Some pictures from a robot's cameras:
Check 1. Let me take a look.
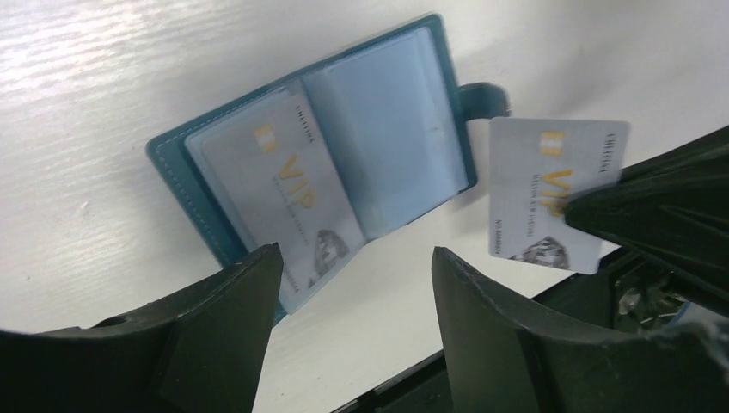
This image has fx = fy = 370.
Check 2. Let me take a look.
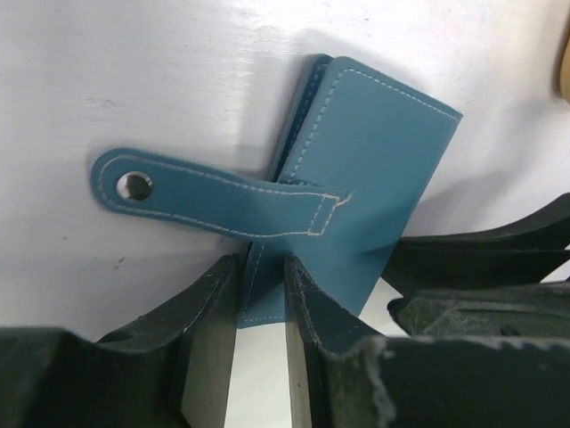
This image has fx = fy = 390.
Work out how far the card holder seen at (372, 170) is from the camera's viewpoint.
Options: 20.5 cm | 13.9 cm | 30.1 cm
13.9 cm
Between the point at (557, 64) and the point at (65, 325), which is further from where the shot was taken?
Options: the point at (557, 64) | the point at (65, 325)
the point at (557, 64)
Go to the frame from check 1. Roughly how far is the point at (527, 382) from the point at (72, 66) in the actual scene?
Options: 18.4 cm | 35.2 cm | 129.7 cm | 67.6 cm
18.4 cm
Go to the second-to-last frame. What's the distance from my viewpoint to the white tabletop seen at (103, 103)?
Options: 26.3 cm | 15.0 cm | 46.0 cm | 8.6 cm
15.0 cm
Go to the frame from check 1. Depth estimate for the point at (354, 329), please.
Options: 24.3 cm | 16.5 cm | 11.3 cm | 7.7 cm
24.3 cm
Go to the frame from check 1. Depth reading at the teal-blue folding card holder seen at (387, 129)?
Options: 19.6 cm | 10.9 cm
19.6 cm
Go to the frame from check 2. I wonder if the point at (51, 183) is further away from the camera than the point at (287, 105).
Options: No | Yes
No
